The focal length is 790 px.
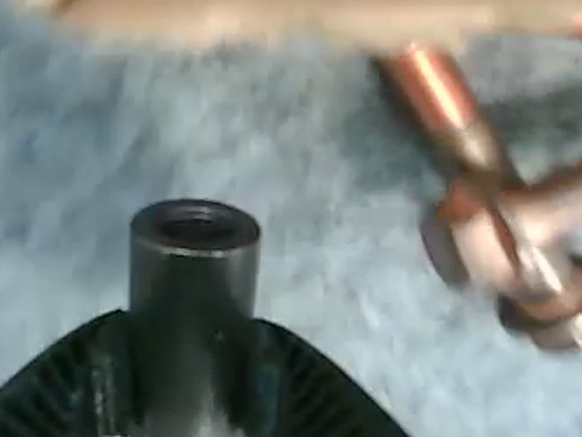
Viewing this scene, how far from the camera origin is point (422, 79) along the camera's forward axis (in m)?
0.122

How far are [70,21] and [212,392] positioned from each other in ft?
0.204

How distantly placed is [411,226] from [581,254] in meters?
0.029

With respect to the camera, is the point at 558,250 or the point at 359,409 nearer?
the point at 359,409

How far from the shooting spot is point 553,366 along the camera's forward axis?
16.1cm

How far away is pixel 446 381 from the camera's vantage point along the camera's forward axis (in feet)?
0.527

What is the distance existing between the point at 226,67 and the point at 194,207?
24mm

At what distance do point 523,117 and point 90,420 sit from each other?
0.084 m

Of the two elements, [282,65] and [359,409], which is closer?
[359,409]

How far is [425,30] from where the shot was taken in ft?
0.239

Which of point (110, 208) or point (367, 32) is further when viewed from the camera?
point (110, 208)

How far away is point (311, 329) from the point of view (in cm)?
15.2

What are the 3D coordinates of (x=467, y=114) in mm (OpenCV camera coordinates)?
(27, -16, 124)

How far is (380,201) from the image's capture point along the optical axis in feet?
0.459

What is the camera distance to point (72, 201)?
0.134 meters

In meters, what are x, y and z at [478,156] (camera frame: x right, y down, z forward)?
(0.029, -0.010, 0.125)

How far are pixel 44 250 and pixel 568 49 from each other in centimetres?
9.4

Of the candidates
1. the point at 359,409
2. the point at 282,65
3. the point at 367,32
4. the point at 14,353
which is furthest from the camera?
the point at 14,353

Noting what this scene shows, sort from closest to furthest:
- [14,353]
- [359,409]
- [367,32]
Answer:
1. [367,32]
2. [359,409]
3. [14,353]

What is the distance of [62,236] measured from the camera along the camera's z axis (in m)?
0.137

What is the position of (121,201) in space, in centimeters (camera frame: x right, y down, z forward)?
(-2.9, -0.3, 13.5)

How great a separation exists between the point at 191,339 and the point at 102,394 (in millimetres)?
14

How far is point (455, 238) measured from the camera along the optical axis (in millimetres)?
117
